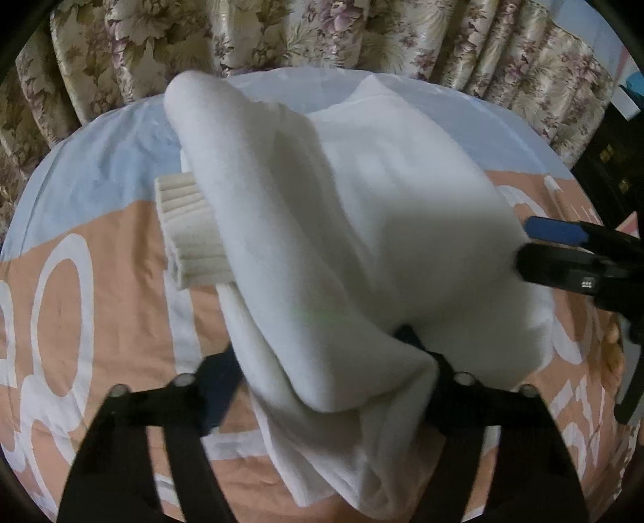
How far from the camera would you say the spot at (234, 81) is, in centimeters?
About 24.8 centimeters from the camera.
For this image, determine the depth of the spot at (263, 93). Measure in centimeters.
Approximately 23.7 centimeters.
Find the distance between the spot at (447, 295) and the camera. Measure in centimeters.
It's about 10.8 centimeters away.
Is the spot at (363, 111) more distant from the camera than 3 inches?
Yes
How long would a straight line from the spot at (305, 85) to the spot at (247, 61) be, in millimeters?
My estimate is 287 millimeters.
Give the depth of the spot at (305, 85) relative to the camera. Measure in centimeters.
About 25.4 centimeters.
